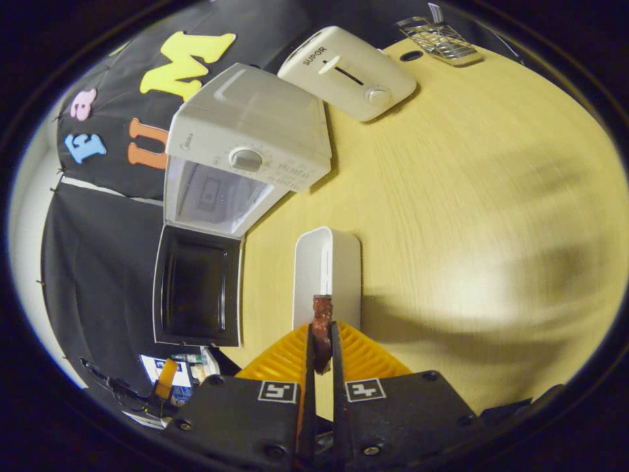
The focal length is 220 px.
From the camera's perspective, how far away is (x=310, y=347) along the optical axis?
0.107m

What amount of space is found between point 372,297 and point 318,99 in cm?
43.5

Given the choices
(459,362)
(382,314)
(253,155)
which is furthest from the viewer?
(253,155)

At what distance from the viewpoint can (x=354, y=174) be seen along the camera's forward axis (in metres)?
0.276

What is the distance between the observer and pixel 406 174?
8.14 inches

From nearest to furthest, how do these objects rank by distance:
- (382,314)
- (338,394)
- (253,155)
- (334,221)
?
(338,394), (382,314), (253,155), (334,221)

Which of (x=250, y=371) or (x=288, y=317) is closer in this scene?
(x=250, y=371)

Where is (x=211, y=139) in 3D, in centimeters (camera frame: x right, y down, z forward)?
(-12.3, -13.2, 20.3)

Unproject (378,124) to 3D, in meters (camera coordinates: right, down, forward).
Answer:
(0.092, -0.184, 0.254)

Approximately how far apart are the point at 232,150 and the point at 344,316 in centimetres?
25.0

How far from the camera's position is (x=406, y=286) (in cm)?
17.7

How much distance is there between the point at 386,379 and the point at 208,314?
1.673ft

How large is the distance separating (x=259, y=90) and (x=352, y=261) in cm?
32.6

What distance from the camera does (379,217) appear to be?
8.90 inches

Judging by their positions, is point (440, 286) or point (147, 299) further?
point (147, 299)

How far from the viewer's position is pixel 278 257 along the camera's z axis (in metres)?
0.394

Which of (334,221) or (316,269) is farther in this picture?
(334,221)

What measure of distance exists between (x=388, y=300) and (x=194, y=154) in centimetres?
30.1

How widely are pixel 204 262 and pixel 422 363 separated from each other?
20.33 inches

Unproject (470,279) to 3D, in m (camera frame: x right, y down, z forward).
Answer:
(0.126, 0.039, 0.130)

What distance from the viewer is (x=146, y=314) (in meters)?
0.915

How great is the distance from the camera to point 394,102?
210mm

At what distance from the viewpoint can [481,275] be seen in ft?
0.407
